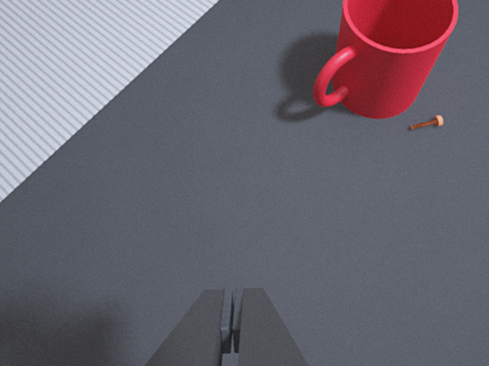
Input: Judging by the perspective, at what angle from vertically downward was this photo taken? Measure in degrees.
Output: 19
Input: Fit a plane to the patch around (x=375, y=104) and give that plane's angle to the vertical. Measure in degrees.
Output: 0
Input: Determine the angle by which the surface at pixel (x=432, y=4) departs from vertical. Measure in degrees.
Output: 0
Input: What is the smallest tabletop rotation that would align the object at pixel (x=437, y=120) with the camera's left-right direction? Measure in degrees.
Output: 12
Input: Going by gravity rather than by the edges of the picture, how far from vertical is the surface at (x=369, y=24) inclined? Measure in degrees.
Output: 0
